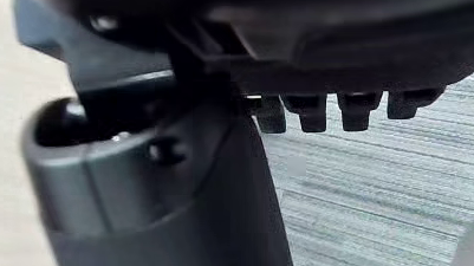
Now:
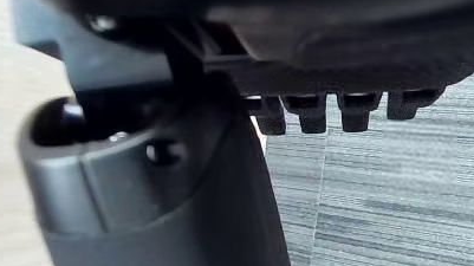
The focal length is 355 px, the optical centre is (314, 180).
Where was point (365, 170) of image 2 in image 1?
[307, 236]
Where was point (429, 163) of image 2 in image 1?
[366, 240]
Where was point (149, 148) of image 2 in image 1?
on the gripper
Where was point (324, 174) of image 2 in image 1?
hidden
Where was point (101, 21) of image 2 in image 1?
on the gripper
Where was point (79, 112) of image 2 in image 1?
on the gripper
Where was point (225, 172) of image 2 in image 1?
on the gripper
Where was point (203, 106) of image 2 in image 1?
on the gripper
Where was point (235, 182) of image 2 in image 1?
on the gripper
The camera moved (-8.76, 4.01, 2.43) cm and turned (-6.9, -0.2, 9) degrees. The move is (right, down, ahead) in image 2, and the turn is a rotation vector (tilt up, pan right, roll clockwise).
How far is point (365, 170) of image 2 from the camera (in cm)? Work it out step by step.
Match in image 1: (307, 236)
Lens distortion: small
Corrected for the turn = (307, 236) rotated by (6.9, 0.2, -9) degrees = (314, 193)
Parallax in x = 314 - 365 = -51 px
Pixels from centre = 314 - 314 = 0 px
Depth = (focal length × move right - pixels from centre × move ahead) / parallax = (355 × (-8.76) - 0 × 2.43) / (-51) = (-3109.8 - 0) / (-51) = -3109.8 / (-51) = 61.0 cm
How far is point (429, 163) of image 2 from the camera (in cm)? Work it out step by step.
Match in image 1: (366, 240)
Lens distortion: small
Corrected for the turn = (366, 240) rotated by (6.9, 0.2, -9) degrees = (372, 188)
Parallax in x = 372 - 429 = -57 px
Pixels from centre = 372 - 314 = 58 px
Depth = (focal length × move right - pixels from centre × move ahead) / parallax = (355 × (-8.76) - 58 × 2.43) / (-57) = (-3109.8 - 140.94) / (-57) = -3250.74 / (-57) = 57.0 cm
